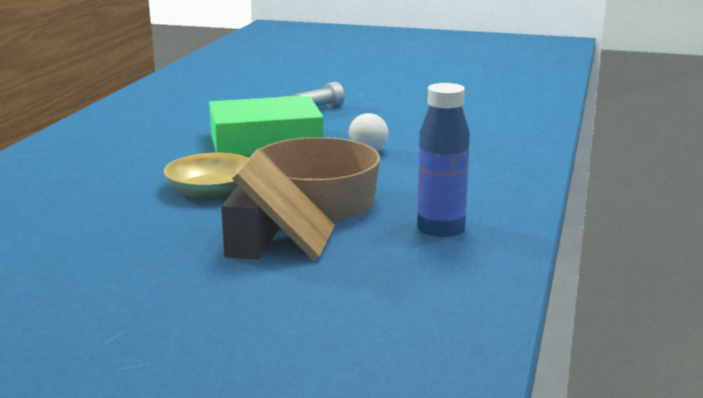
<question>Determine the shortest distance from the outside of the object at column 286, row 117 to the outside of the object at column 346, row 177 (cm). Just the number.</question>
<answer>8.1</answer>
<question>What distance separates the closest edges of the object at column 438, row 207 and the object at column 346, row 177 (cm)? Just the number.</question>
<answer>4.8</answer>
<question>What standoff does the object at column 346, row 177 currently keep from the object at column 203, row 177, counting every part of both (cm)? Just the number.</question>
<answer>0.7</answer>
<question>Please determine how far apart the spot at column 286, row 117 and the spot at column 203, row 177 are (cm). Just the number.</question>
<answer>12.3</answer>
